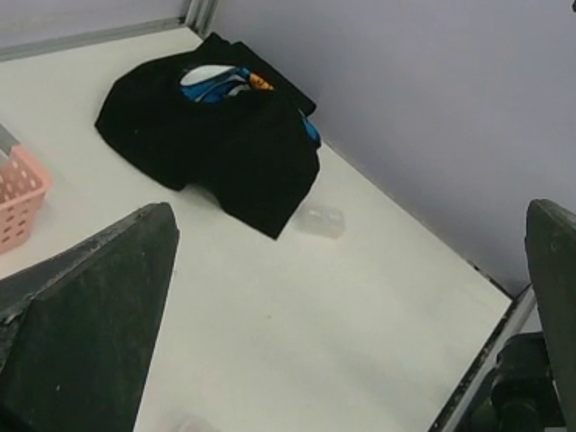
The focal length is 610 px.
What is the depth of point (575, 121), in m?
0.818
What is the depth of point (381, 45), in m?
0.935
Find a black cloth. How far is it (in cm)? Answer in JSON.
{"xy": [246, 148], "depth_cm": 76.5}
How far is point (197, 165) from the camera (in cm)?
75.1
